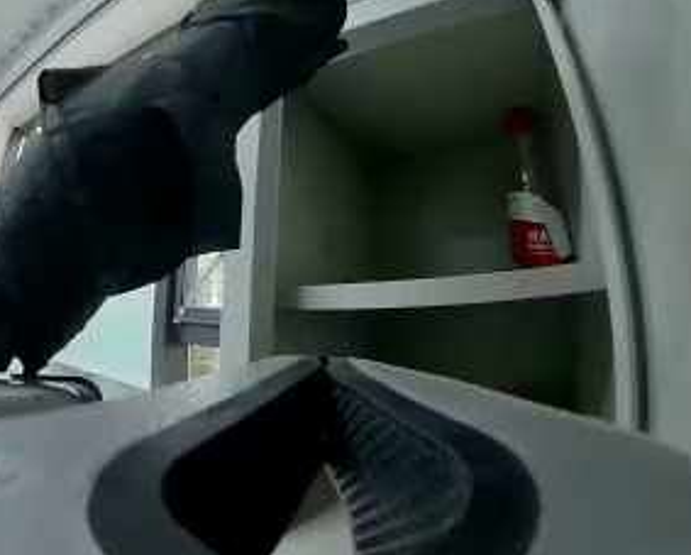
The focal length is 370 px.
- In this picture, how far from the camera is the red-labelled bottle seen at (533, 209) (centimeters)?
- Somewhere near 41.7cm.
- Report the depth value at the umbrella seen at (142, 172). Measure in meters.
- Approximately 0.104m.
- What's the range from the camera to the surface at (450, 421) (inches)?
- Around 3.0in.
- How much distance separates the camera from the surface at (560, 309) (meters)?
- Close to 0.544m.
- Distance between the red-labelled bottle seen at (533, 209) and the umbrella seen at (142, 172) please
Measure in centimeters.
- I'd say 43.1cm.
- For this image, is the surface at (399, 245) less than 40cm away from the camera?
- No
